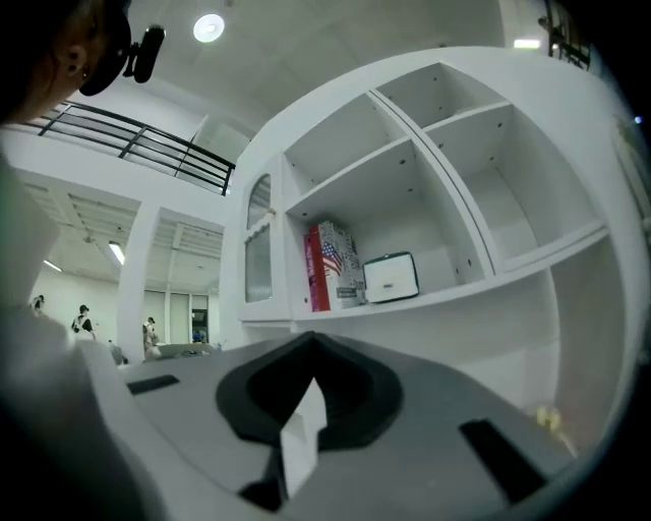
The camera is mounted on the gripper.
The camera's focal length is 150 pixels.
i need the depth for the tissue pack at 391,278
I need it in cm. 24.0 centimetres.
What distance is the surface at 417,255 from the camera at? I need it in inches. 16.4 inches.
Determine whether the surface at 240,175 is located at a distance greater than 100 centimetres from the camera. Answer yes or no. Yes.
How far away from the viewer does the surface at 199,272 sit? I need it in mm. 3305 millimetres.
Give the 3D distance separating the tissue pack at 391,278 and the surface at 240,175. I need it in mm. 2150 millimetres.
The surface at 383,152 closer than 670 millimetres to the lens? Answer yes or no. Yes.
